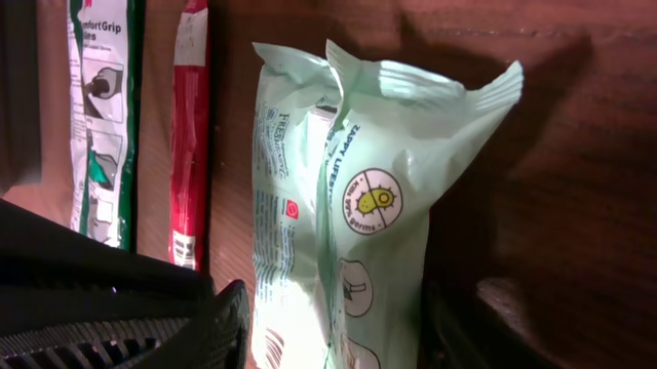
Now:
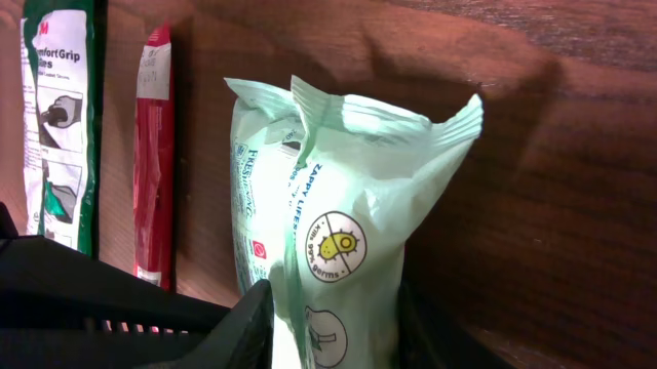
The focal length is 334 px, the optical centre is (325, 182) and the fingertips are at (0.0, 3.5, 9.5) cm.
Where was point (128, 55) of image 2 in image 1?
[166, 25]
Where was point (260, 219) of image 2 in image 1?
[293, 180]
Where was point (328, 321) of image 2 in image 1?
[359, 272]
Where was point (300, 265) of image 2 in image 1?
[335, 221]
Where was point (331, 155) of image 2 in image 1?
[367, 117]
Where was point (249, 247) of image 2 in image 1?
[281, 207]
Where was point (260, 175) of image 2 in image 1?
[292, 138]
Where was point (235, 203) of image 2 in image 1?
[266, 166]
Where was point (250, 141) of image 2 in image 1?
[281, 106]
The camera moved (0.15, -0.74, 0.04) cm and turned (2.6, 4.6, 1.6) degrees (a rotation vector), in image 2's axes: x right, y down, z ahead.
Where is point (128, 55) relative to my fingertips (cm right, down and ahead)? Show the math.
In image 1: (166, 25)
Lens distortion: small, but there's too little parallax to triangulate reliably
Depth by eye ≈ 18.4 cm
Right of the camera ≈ -11.0 cm
Down from the camera ≈ -7.1 cm
Offset = (right, down, depth) - fingertips = (-11.0, -7.1, 18.4) - (0.0, 3.5, 9.5) = (-11.0, -10.6, 8.9) cm
Would the fingertips close on that exact spot? no
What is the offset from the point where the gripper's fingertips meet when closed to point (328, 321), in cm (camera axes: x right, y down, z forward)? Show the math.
In image 1: (359, 272)
Lens distortion: small
Without the rotation = (359, 272) rotated by (-2.6, -4.6, -1.6) degrees = (335, 287)
Disparity in y = 287 - 321 = -34 px
Pixels from centre = 287 - 182 = 105 px
Depth = (focal length * move down - pixels from centre * move ahead) / disparity = (334 * (-0.74) - 105 * 0.04) / (-34) = (-247.16 - 4.2) / (-34) = -251.36 / (-34) = 7.4 cm
Right of the camera = (x - centre x) * depth / focal length = (328 - 325) * 7.4 / 334 = 0.1 cm
Down from the camera = (y - centre y) * depth / focal length = (321 - 182) * 7.4 / 334 = 3.1 cm
Offset = (right, down, depth) - fingertips = (0.1, 3.1, 7.4) - (0.0, 3.5, 9.5) = (0.1, -0.4, -2.1) cm
Would the fingertips close on that exact spot? maybe
